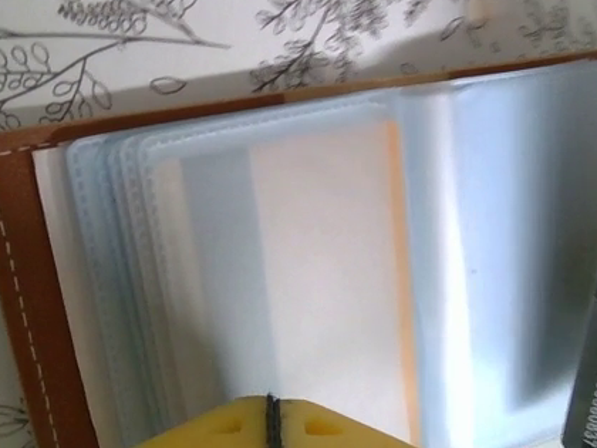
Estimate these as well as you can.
Which is nearest the camera out of the surface at (117, 309) and the surface at (439, 363)? Answer in JSON. Answer: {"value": "surface at (117, 309)"}
Which of the surface at (317, 235) and the surface at (250, 433) is at the front, depth-wise? Answer in JSON. Answer: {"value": "surface at (250, 433)"}
What depth would a depth sensor at the camera report for the surface at (49, 259) in mm? Roughly is fine. Answer in JSON. Answer: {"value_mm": 87}
Tell me how far into the scene the surface at (167, 221) sits, measured from the camera. [mm] Roughly is fine. Answer in JSON. Answer: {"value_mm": 92}
From where this photo was taken, how far away is the surface at (115, 98) in mm? Roughly is fine. Answer in JSON. Answer: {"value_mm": 95}
Distance between the surface at (115, 98) and the surface at (117, 309) please
[mm] Roughly is fine. Answer in JSON. Answer: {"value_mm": 37}
